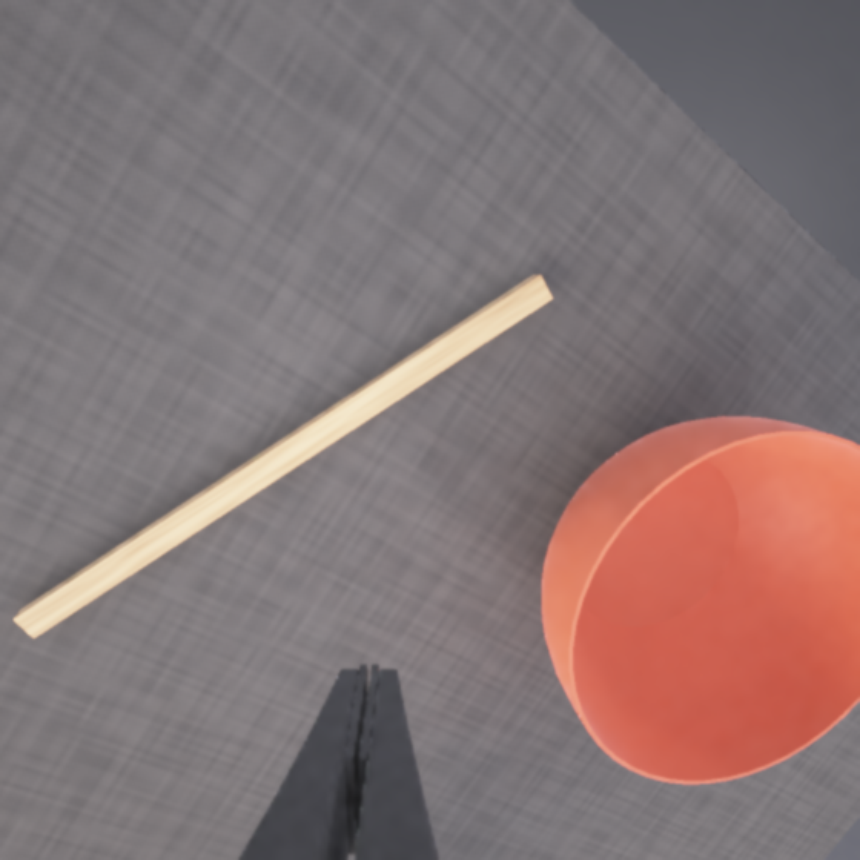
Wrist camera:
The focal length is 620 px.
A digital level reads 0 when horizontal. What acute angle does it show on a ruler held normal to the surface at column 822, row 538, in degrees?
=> 24°
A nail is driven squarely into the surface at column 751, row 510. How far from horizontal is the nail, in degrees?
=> 46°
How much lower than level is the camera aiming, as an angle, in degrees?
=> 70°
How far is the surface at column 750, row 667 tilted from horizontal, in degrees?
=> 67°
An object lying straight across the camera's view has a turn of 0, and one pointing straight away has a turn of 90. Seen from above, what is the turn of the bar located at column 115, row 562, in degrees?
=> 31°
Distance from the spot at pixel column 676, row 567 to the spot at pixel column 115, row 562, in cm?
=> 27cm
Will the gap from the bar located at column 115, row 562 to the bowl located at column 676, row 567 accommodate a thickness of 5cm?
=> Yep
